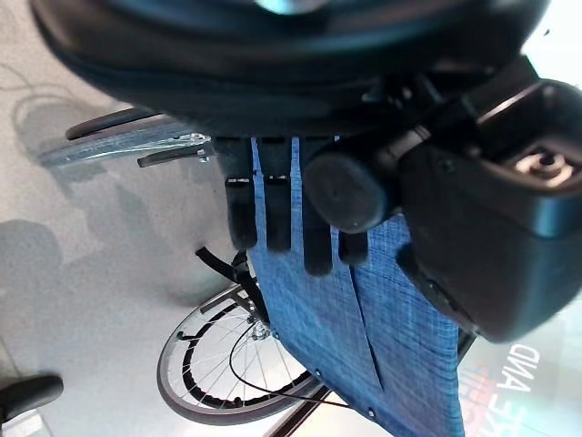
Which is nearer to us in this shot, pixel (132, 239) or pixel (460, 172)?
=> Pixel (460, 172).
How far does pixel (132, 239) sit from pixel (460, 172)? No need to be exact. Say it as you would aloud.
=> Thirty-one inches.
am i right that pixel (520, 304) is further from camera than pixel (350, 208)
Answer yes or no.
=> No.
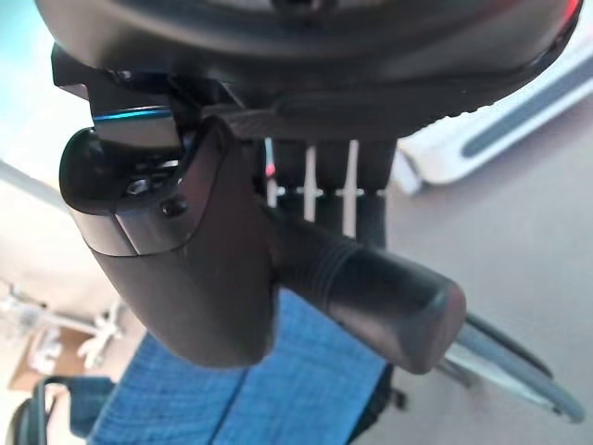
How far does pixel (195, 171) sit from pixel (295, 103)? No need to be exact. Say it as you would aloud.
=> One inch.
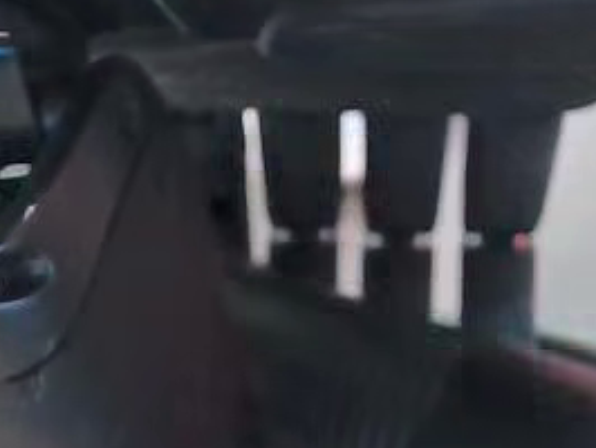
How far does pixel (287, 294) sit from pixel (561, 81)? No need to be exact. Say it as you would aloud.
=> Two inches.
